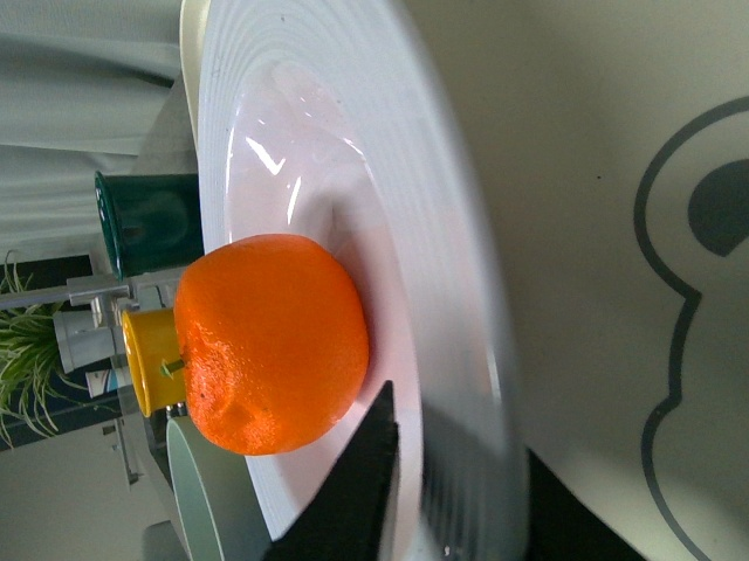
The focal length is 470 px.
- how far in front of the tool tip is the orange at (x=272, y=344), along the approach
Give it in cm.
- 3.0 centimeters
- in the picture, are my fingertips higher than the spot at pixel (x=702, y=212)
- No
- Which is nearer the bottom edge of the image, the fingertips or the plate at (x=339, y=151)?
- The fingertips
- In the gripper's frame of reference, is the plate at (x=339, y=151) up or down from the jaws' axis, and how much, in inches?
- 1.3 inches up
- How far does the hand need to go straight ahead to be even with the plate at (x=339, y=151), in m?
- 0.074 meters
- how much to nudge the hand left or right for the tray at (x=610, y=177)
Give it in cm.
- 3.4 centimeters to the right
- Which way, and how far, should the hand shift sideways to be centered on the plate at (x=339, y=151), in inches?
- 0.8 inches to the left
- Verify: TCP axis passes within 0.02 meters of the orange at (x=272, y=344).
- No
